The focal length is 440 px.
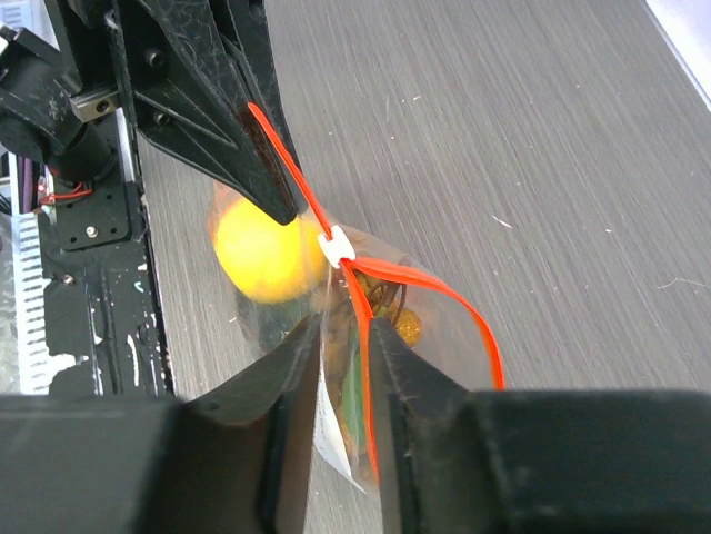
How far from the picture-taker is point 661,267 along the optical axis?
1.573ft

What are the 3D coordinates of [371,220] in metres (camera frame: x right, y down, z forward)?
(0.024, -0.056, 0.476)

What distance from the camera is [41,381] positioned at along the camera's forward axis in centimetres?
40.1

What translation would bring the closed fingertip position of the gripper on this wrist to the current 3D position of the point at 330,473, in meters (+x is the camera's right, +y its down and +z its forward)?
(-0.015, 0.164, 0.244)

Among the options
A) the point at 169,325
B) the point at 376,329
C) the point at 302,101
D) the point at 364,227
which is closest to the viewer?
the point at 376,329

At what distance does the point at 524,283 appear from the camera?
0.464 metres

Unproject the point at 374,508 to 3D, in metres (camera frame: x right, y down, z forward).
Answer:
(0.023, 0.211, 0.386)

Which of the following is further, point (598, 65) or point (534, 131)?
point (598, 65)

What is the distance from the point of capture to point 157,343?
0.421 meters

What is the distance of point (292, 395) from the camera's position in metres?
0.086

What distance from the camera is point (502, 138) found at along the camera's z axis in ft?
1.710

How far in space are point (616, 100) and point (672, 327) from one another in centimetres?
29.3

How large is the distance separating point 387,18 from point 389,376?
599 mm

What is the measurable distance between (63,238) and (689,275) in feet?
2.200

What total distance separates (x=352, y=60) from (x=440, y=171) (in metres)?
0.186

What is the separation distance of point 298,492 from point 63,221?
0.461 meters

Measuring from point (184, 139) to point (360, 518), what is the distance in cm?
34.5

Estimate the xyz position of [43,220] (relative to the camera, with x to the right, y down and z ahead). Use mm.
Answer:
(-318, -53, 449)

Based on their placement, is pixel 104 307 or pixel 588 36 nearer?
pixel 104 307

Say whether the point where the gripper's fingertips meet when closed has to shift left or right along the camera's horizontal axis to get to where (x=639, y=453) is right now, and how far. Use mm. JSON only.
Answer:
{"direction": "right", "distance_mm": 23}

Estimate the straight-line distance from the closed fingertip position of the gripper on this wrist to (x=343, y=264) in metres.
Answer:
0.030

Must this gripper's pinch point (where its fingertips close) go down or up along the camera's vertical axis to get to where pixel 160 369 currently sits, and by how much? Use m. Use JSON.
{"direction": "down", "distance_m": 0.075}

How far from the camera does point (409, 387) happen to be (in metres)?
0.084

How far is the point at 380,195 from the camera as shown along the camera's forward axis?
1.596 feet

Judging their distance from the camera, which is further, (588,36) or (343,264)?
(588,36)

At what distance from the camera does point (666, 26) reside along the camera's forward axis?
0.604m

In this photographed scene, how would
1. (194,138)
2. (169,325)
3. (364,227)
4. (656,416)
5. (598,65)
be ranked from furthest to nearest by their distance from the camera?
(598,65) → (364,227) → (169,325) → (194,138) → (656,416)
